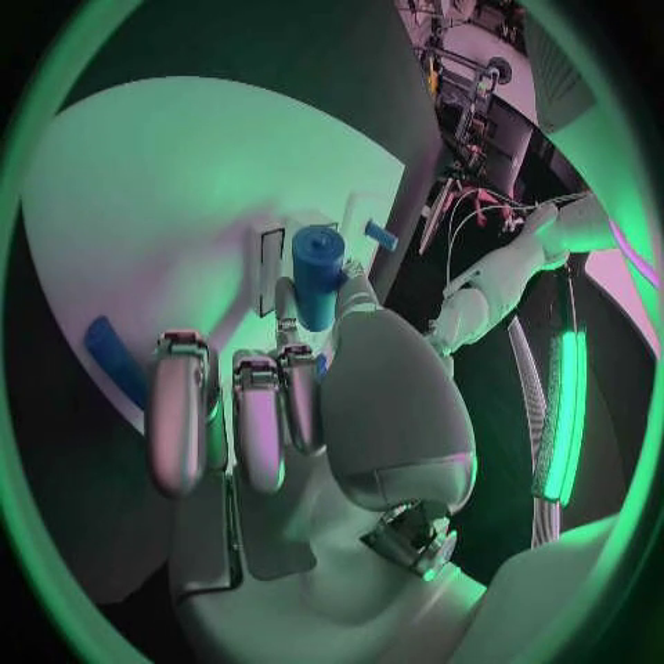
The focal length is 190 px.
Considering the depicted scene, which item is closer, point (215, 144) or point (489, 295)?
point (215, 144)

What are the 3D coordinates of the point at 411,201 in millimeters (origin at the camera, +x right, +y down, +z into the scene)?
(199, -246, 371)

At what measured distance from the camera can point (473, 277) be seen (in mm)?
299

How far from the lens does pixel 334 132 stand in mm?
111

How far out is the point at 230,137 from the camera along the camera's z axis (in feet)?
0.21

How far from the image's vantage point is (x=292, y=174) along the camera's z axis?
10.7 cm

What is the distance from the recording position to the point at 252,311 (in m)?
0.14

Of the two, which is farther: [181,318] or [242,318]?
[242,318]

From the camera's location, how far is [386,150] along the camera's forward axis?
0.589 ft

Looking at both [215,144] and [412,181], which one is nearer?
[215,144]

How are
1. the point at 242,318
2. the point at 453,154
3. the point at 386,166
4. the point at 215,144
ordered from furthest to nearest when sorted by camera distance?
the point at 453,154 → the point at 386,166 → the point at 242,318 → the point at 215,144

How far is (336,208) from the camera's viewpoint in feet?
0.54

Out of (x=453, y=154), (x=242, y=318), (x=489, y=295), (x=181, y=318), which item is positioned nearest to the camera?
(x=181, y=318)

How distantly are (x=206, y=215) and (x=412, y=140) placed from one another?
12.53 inches

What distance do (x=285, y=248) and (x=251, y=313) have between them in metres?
0.05

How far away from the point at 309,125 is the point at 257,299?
0.340 ft

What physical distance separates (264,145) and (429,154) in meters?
0.44

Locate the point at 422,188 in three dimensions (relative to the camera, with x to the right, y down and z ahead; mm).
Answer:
(255, -305, 403)

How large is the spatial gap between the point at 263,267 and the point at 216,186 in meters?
0.05

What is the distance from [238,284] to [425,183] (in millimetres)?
524

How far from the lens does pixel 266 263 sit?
0.12 metres

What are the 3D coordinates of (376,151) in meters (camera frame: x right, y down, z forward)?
(0.055, -0.160, 0.166)

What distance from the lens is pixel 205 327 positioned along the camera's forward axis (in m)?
0.11
